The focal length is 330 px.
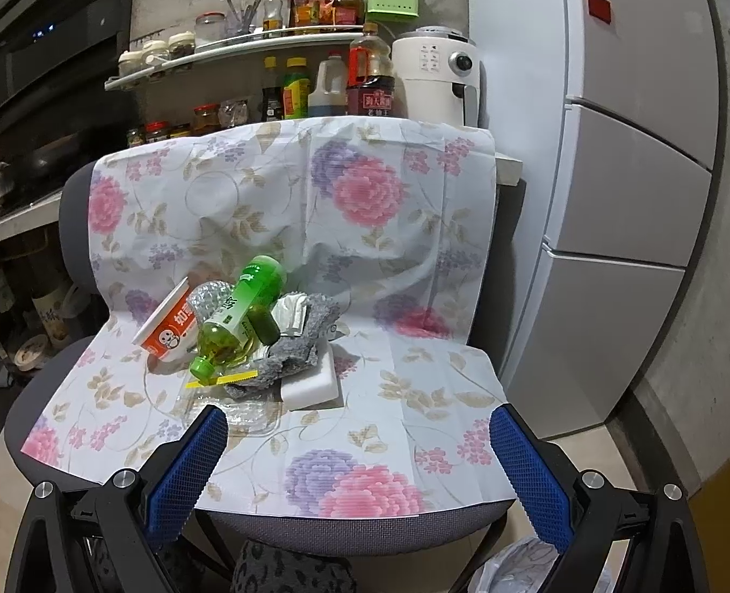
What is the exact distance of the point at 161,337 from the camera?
0.417 meters

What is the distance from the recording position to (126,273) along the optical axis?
511 millimetres

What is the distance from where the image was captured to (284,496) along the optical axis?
0.300 metres

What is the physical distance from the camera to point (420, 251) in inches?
20.89

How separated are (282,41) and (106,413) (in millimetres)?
888

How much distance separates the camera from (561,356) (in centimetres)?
64.4

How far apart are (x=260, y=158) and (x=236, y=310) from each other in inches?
9.74

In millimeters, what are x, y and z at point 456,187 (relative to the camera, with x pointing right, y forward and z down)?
(146, 497, -175)

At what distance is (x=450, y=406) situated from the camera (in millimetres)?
418

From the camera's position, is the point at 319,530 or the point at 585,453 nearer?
the point at 319,530

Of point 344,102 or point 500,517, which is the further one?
point 344,102

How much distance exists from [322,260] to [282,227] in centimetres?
8.5

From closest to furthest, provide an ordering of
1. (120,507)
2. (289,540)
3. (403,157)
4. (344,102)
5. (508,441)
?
(120,507)
(508,441)
(289,540)
(403,157)
(344,102)

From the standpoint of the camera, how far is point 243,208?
49.2 cm

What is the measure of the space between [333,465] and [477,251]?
394mm

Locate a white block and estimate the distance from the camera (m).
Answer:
(314, 385), 0.403 m

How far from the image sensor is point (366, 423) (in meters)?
0.399

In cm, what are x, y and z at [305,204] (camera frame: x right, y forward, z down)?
(-9.3, 50.7, -14.6)
